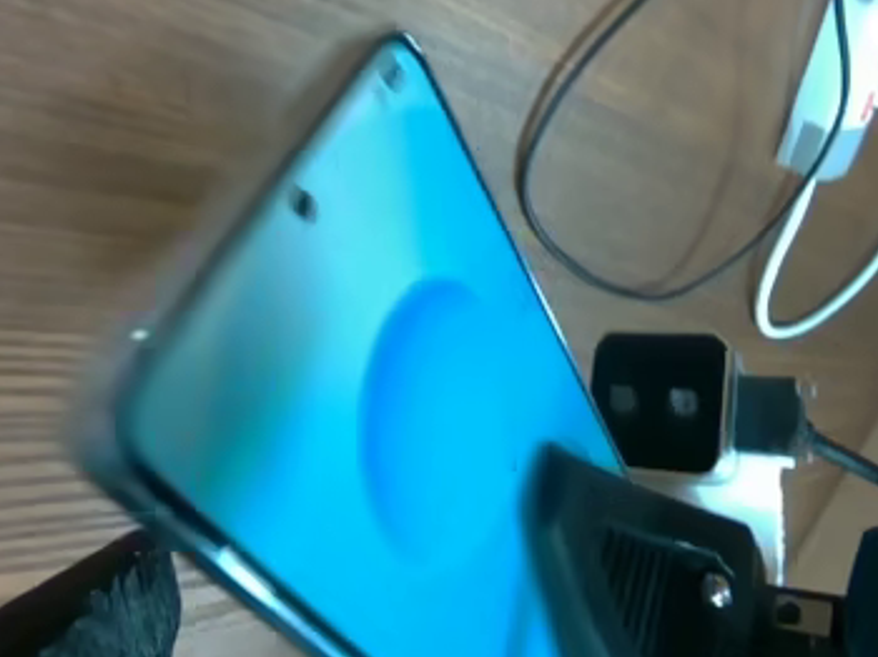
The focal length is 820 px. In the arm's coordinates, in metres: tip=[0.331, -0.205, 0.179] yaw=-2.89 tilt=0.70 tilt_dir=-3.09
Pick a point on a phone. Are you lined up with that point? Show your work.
Phone: at (334, 392)
Where the gripper would land if lowered straight down: (416, 470)
Offset right in the picture ≈ -0.009 m
Offset up in the picture ≈ 0.018 m
Picture right, in the arm's axes = (cos(yaw), sin(yaw)) = (cos(-2.89), sin(-2.89)) = (-0.969, -0.249)
Picture up, in the arm's axes = (-sin(yaw), cos(yaw)) = (0.249, -0.969)
Move = offset right × picture right + offset up × picture up = -0.009 × (-0.969, -0.249) + 0.018 × (0.249, -0.969) = (0.013, -0.015) m
Target = tip + move = (0.331, -0.205) + (0.013, -0.015) = (0.344, -0.220) m
Distance to move = √(0.013² + (-0.015)²) = 0.01985 m
Lined up (within 0.02 m)? 0.01985 < 0.02, so yes
